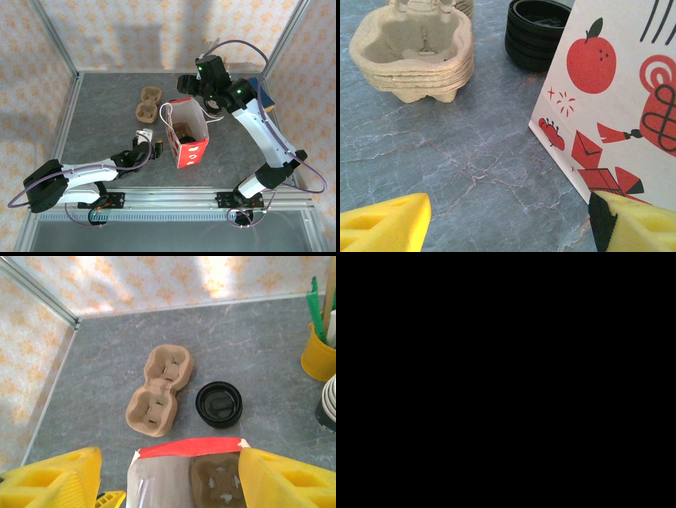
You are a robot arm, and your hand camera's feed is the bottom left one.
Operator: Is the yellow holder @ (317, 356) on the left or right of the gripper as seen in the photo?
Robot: Right
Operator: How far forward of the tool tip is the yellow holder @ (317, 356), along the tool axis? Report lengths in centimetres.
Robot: 28 centimetres
